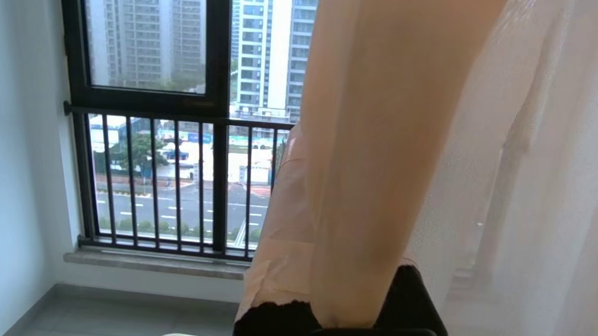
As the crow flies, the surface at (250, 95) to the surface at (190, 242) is 3 feet.
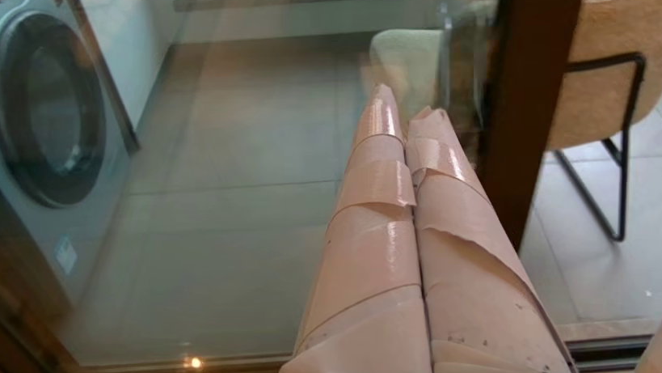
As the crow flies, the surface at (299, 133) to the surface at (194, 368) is 2 feet.
